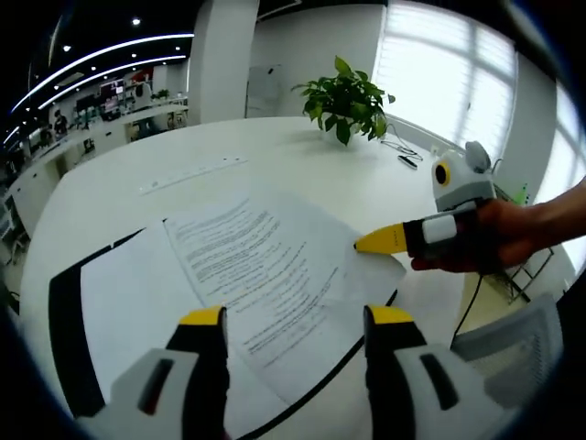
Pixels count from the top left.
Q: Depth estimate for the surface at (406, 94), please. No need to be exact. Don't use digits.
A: one thousand six hundred twelve millimetres
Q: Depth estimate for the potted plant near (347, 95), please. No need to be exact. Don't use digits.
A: six hundred twenty millimetres
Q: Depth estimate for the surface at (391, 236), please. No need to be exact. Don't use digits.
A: one hundred fifty-nine millimetres
